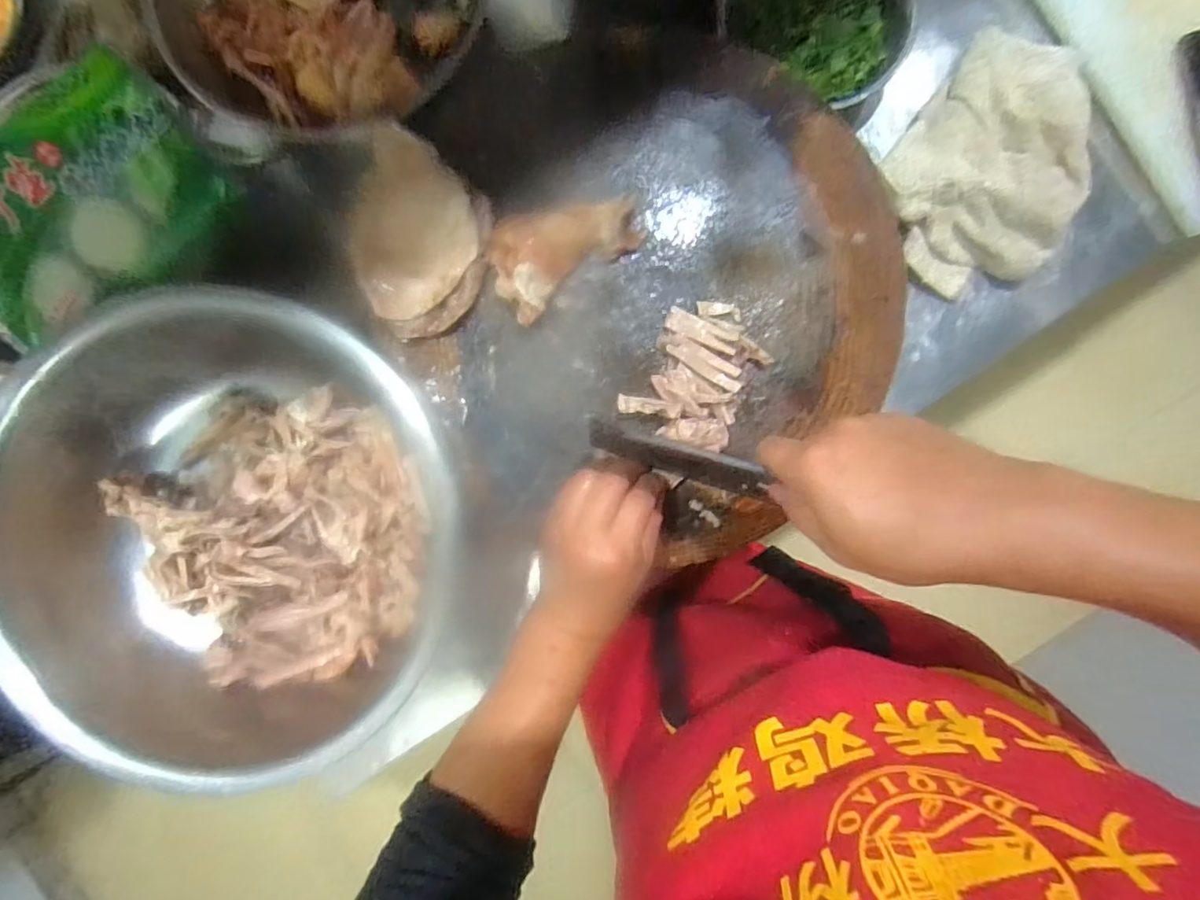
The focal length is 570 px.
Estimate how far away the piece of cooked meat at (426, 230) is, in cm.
44.0
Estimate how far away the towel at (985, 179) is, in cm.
50.2
